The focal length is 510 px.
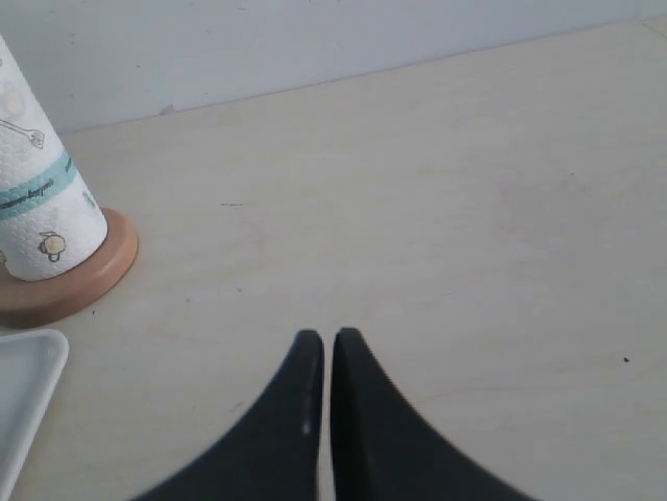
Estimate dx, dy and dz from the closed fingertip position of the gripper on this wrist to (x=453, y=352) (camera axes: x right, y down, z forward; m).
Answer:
(0.073, 0.041, 0.186)

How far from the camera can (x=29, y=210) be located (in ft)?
1.24

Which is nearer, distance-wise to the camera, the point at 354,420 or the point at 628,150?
the point at 354,420

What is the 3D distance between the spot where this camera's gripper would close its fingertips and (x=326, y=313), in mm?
231

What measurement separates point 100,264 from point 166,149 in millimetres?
219

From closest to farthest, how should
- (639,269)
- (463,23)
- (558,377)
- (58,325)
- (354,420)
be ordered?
(354,420) < (558,377) < (639,269) < (58,325) < (463,23)

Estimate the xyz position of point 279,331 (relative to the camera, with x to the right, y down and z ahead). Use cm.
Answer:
(-3.5, 6.9, 34.5)

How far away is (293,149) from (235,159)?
64mm

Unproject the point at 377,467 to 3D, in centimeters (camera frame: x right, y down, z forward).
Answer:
(0.6, 3.0, 6.6)

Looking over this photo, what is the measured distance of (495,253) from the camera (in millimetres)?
363

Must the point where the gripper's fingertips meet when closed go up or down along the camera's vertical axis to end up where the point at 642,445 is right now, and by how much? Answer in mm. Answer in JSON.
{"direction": "down", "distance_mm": 70}

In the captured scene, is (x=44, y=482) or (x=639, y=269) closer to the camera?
(x=44, y=482)

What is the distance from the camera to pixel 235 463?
0.217 feet

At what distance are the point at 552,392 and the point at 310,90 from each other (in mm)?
476

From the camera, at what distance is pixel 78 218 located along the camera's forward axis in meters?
0.40

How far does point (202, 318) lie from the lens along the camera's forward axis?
36.8 centimetres

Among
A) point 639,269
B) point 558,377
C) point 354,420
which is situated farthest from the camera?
point 639,269

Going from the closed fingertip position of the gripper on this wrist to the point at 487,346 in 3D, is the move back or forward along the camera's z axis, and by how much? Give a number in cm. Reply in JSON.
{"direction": "forward", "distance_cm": 18.5}

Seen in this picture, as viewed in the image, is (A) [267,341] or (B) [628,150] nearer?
(A) [267,341]

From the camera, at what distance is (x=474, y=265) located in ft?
1.17

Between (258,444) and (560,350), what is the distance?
26.5cm

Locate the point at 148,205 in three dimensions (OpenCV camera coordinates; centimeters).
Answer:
(-18.0, -2.3, 50.6)

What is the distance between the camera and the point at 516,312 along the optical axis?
1.049ft

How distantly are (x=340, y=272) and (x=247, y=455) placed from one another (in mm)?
310

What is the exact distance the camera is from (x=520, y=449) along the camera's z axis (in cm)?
25.5

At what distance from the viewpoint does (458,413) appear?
27.6 cm
